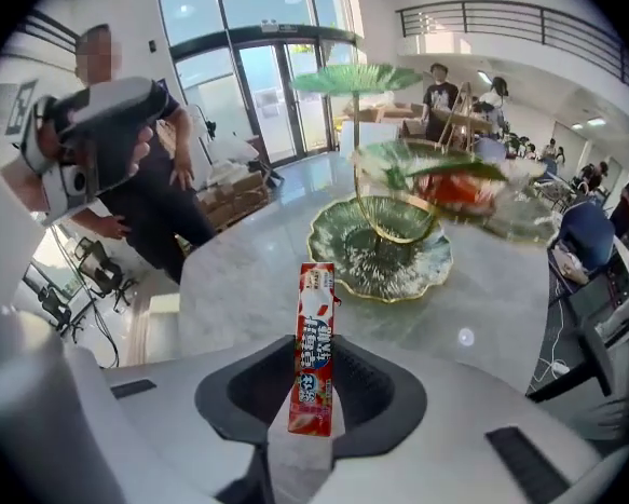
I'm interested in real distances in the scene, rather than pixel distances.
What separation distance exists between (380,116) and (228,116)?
248.9 cm

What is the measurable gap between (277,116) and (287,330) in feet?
11.540

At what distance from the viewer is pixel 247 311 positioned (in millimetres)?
244

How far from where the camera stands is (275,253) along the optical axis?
1.060 feet

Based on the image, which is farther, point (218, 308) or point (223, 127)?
point (223, 127)

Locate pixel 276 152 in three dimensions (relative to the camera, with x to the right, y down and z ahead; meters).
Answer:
(-0.753, -1.977, 2.932)

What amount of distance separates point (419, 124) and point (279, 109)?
7.760 feet

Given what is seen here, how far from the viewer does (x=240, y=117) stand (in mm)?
2189

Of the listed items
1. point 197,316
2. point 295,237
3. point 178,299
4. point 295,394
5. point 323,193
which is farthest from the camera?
point 178,299

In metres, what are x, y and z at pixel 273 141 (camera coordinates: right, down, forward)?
(-0.789, -2.116, 2.761)

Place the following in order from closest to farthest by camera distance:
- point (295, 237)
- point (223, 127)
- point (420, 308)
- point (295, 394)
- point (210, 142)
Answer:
1. point (295, 394)
2. point (420, 308)
3. point (295, 237)
4. point (210, 142)
5. point (223, 127)

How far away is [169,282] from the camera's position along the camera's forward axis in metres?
1.395

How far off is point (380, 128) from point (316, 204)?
256.1cm

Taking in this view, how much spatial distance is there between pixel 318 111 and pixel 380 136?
153.3 centimetres

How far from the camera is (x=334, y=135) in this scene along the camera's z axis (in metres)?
3.136

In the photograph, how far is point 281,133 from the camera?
271.3 cm

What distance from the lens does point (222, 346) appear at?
0.208m

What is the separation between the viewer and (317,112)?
8.949 feet

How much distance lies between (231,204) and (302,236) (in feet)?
5.211

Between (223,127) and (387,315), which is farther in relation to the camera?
(223,127)

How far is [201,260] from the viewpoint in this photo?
349mm

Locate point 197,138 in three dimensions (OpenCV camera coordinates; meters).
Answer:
(-1.797, -1.756, 1.918)

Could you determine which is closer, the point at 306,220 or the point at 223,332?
the point at 223,332
